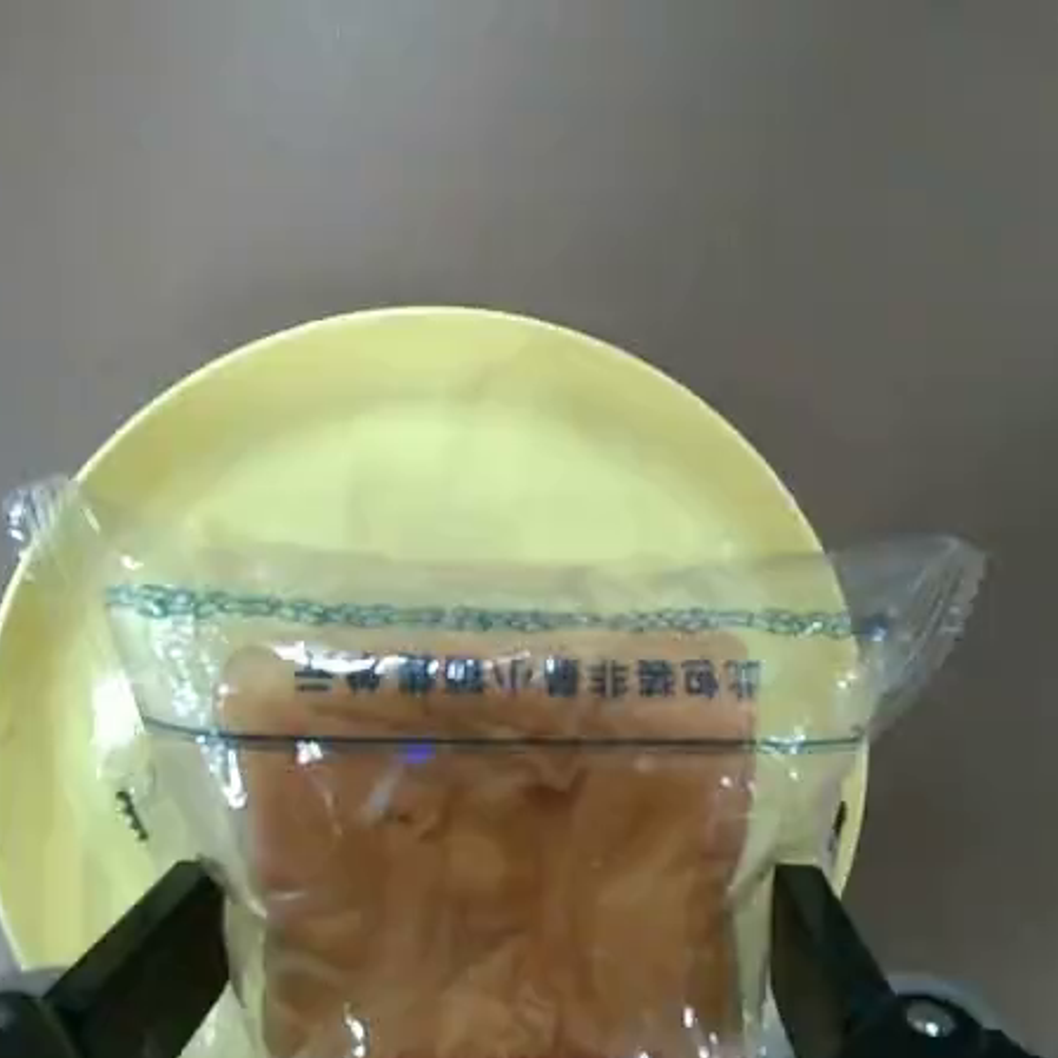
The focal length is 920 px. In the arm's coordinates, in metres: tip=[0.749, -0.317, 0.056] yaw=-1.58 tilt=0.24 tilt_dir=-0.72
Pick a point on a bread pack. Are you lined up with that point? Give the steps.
Bread pack: at (493, 776)
Where the gripper would land: (504, 874)
Gap right in the image ≈ -0.004 m
Gap up in the image ≈ 0.020 m
Image right, in the arm's axes = (cos(yaw), sin(yaw)) = (cos(-1.58), sin(-1.58)) = (-0.009, -1.000)
Image up, in the arm's axes = (-sin(yaw), cos(yaw)) = (1.000, -0.009)
Move = gap right × image right + gap up × image up = -0.004 × (-0.009, -1.000) + 0.020 × (1.000, -0.009) = (0.020, 0.004) m
Goal = tip + move = (0.749, -0.317) + (0.020, 0.004) = (0.769, -0.313) m
Distance to move = √(0.020² + 0.004²) = 0.02040 m
Lined up (within 0.02 m)? 0.02040 ≥ 0.02, so no
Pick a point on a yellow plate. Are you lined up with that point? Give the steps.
Yellow plate: at (408, 425)
Where the gripper would land: (504, 874)
Gap right in the image ≈ -0.018 m
Gap up in the image ≈ 0.087 m
Image right, in the arm's axes = (cos(yaw), sin(yaw)) = (cos(-1.58), sin(-1.58)) = (-0.009, -1.000)
Image up, in the arm's axes = (-sin(yaw), cos(yaw)) = (1.000, -0.009)
Move = gap right × image right + gap up × image up = -0.018 × (-0.009, -1.000) + 0.087 × (1.000, -0.009) = (0.087, 0.017) m
Goal = tip + move = (0.749, -0.317) + (0.087, 0.017) = (0.836, -0.300) m
Distance to move = √(0.087² + 0.017²) = 0.089 m
Lined up (within 0.02 m)? 0.089 ≥ 0.02, so no
